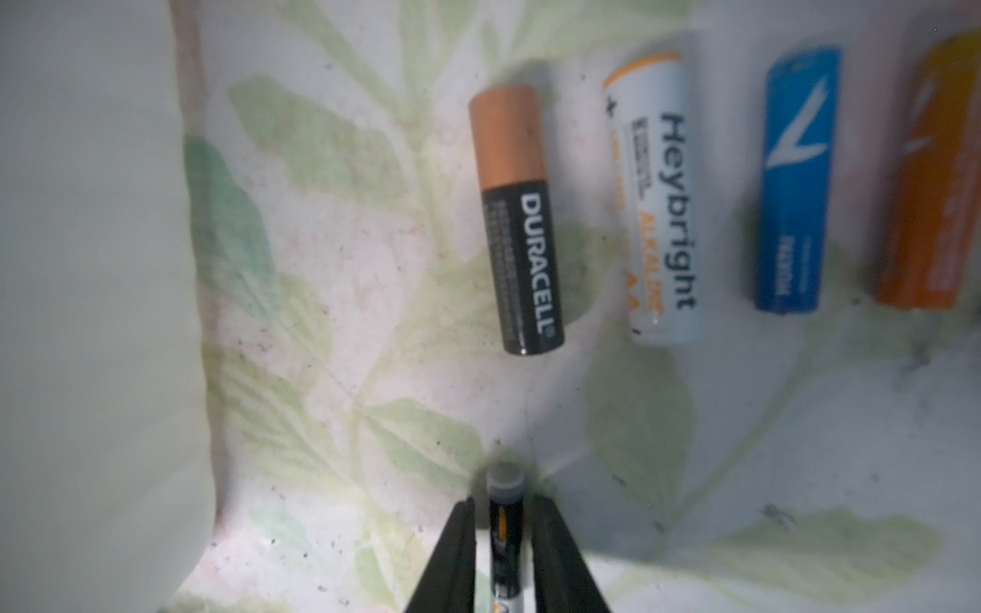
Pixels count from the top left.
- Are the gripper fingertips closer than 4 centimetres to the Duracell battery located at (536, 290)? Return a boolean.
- false
